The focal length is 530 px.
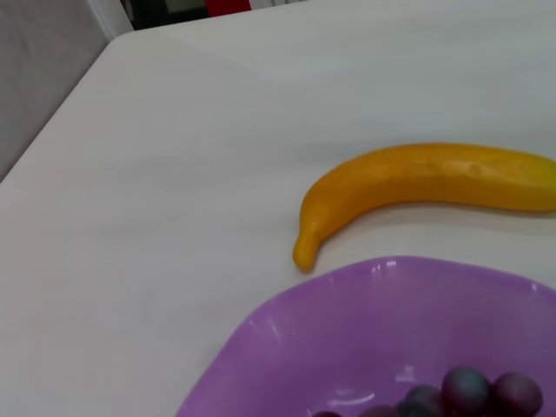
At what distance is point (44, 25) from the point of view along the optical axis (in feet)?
2.049

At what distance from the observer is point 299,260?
1.147 ft

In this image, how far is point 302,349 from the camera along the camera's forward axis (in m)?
0.283

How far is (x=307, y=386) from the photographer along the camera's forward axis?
281 millimetres

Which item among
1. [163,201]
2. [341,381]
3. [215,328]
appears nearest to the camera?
[341,381]

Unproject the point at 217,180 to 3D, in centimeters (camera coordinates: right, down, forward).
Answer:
(-4.9, -2.7, 47.0)

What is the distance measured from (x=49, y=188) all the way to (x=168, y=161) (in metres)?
0.125

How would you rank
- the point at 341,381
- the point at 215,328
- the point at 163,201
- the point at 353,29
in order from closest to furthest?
the point at 341,381, the point at 215,328, the point at 163,201, the point at 353,29

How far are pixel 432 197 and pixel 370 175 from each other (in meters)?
0.045

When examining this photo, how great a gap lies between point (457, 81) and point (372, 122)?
86 mm

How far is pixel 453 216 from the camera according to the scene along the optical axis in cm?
36.6

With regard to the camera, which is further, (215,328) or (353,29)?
(353,29)

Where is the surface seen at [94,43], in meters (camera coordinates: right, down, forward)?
(-0.235, -0.222, 0.705)

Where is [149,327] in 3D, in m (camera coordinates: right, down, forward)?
(-0.086, 0.082, 0.373)

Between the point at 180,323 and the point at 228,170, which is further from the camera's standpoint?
the point at 228,170

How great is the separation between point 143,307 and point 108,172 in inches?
7.40

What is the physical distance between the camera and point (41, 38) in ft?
2.025

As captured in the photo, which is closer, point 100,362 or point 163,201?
point 100,362

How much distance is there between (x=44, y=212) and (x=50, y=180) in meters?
0.050

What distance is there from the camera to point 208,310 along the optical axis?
1.214 ft

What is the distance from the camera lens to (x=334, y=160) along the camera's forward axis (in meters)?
0.447

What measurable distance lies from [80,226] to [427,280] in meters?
0.321

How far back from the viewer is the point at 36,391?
0.358 m
